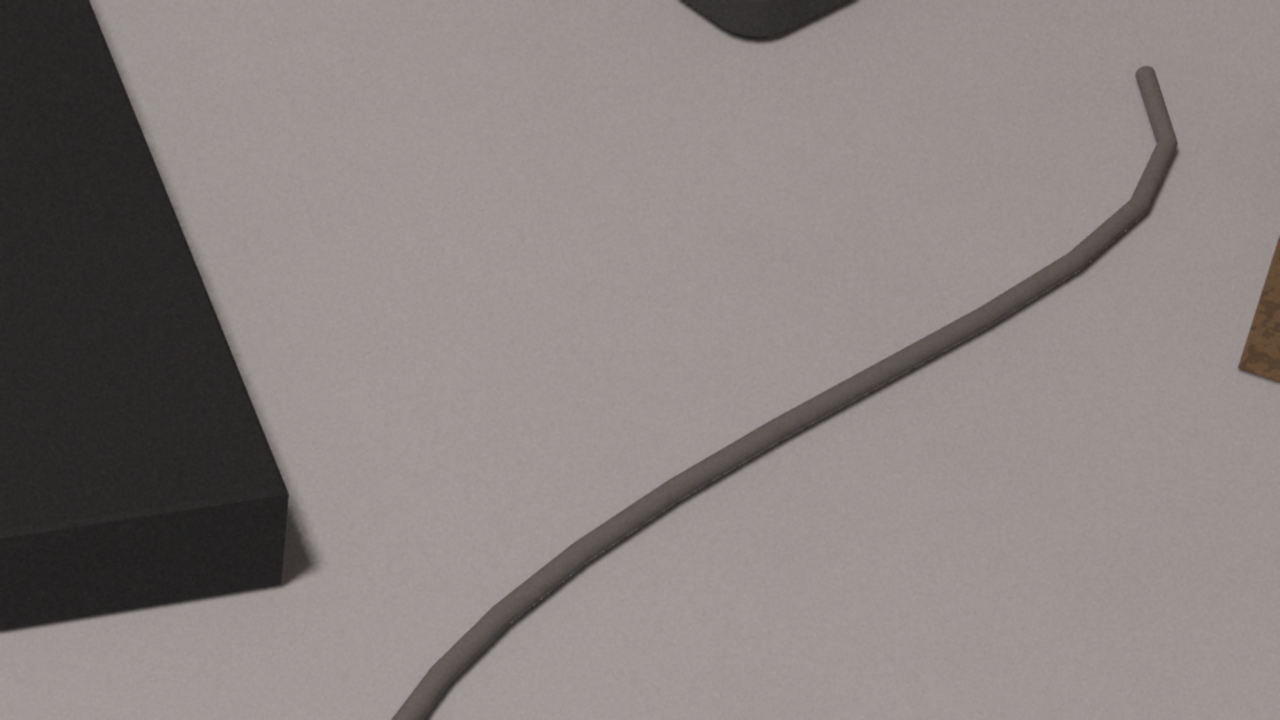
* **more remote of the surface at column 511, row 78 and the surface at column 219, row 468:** The surface at column 511, row 78
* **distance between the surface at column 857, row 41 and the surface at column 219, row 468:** 18.8 centimeters
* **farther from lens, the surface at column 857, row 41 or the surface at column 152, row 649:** The surface at column 857, row 41
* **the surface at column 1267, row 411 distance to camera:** 60.3 centimeters
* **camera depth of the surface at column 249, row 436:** 53.6 centimeters
